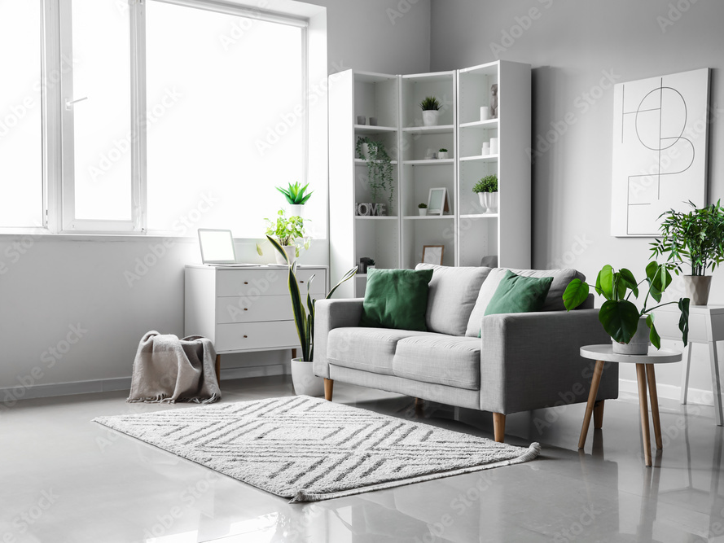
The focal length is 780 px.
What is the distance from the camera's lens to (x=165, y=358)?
4739mm

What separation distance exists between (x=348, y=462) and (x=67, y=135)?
3.08m

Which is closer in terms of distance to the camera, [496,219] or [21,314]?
[21,314]

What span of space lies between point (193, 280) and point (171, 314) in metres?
0.30

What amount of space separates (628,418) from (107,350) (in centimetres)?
326

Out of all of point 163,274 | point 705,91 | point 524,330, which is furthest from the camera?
point 163,274

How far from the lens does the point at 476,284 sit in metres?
4.35

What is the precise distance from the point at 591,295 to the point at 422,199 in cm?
249

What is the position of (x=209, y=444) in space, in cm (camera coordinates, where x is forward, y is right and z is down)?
(350, -69, 78)

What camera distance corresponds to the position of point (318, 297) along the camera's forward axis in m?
5.62

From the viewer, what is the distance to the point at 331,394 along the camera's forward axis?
4611 mm

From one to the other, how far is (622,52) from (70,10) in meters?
3.59

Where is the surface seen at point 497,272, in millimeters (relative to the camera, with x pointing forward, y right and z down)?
(4259, 739, 4)

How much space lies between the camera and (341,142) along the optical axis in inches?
231

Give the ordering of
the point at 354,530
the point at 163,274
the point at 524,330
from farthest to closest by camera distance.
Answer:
1. the point at 163,274
2. the point at 524,330
3. the point at 354,530

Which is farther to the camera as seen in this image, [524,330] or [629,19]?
[629,19]

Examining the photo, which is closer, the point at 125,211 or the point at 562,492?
the point at 562,492

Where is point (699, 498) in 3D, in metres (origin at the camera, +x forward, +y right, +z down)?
(2.77, 1.20, 0.80)

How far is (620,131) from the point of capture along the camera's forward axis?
5.02 meters

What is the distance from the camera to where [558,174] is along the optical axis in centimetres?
548

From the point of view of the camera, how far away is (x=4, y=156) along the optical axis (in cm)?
484

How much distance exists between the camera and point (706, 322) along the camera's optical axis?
13.2 feet

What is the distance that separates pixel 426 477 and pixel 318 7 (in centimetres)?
413
